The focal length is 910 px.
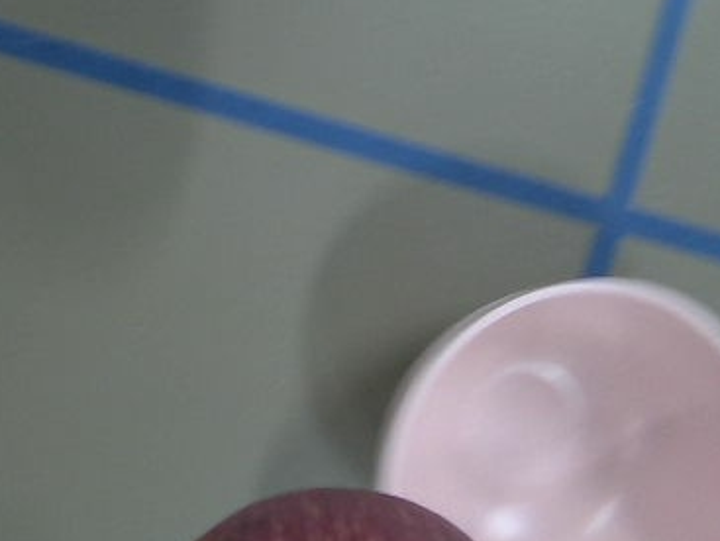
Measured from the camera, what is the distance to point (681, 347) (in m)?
0.32

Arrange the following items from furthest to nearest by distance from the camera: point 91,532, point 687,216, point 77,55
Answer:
1. point 687,216
2. point 91,532
3. point 77,55

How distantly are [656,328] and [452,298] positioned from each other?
0.07 metres

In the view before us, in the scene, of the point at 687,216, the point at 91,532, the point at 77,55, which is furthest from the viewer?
the point at 687,216

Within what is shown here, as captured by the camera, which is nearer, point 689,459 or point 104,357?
point 104,357

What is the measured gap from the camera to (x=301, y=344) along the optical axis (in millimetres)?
325

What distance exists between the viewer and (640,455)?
0.34 meters

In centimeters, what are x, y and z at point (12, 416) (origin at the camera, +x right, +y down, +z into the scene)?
(-12.1, 5.1, 30.9)

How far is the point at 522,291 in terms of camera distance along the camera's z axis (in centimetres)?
33.8

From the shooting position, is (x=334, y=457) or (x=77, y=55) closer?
(x=77, y=55)

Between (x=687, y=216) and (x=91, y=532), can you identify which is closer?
(x=91, y=532)

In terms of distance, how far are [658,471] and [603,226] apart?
0.292 feet

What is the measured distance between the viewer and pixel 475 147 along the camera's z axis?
328 mm

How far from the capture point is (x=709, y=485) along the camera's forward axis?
0.33 metres

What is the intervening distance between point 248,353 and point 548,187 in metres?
0.12

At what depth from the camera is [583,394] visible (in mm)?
335

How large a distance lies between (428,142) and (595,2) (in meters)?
0.08

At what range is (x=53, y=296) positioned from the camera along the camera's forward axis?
12.06 inches

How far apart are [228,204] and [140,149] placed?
0.117ft

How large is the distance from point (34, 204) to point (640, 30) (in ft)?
0.73

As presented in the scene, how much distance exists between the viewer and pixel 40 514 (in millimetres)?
315

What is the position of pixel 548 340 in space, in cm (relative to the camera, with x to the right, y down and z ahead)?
(6.5, 2.4, 32.4)

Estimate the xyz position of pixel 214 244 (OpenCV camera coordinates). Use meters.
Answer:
(-0.051, -0.009, 0.314)
